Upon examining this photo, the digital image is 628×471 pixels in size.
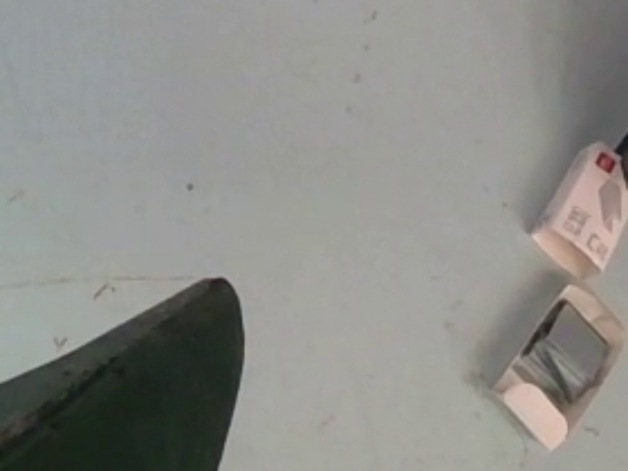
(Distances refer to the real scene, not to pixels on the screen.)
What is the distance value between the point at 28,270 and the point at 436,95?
0.559 ft

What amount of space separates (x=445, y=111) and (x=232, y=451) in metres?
0.161

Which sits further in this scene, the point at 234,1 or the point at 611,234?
the point at 611,234

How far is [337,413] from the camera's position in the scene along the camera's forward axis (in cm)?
33.5

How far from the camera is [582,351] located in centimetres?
37.6

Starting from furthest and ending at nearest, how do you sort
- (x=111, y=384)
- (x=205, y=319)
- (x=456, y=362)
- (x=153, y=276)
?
1. (x=456, y=362)
2. (x=153, y=276)
3. (x=205, y=319)
4. (x=111, y=384)

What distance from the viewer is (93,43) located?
0.341 meters

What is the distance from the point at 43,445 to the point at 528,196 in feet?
1.064

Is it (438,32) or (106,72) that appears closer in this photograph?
(106,72)

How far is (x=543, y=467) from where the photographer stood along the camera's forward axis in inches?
14.27

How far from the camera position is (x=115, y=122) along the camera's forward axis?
0.336m

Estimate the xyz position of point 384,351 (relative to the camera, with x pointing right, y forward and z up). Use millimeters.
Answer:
(27, 350, -41)

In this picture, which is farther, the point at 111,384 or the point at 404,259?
the point at 404,259

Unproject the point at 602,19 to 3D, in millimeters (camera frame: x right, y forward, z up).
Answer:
(141, 453, 107)

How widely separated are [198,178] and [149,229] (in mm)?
25

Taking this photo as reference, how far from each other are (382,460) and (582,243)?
0.411 ft

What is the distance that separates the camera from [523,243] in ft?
1.282

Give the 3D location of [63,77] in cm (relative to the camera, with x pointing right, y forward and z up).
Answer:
(-7.8, 33.3, 5.2)

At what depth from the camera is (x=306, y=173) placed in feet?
1.176

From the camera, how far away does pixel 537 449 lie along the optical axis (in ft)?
1.193

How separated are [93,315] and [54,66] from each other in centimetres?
8.3

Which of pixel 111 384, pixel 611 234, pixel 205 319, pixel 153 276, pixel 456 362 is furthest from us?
pixel 611 234

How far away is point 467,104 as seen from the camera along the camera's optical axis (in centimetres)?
40.0
